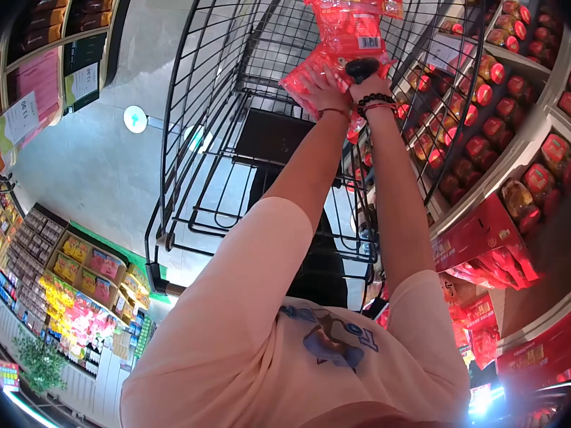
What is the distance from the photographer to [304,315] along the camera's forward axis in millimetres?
203

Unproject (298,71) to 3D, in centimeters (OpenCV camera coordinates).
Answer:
(3.0, -33.3, 43.6)

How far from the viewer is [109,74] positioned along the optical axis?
721 millimetres

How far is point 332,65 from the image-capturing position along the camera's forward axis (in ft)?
1.367

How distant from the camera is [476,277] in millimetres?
291

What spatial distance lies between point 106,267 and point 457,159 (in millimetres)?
3216

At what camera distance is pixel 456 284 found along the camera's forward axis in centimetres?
47.8

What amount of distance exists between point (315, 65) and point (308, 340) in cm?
51.9

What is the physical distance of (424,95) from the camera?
0.650m

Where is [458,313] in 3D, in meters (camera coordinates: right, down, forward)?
(0.449, 0.258, 0.394)

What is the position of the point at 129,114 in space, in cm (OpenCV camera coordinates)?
(-92.8, -58.8, 96.1)

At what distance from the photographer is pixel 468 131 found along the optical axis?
1.369 ft

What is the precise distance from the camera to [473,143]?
414 mm

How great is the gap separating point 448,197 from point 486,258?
0.260 meters

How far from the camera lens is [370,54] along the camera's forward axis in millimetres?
390
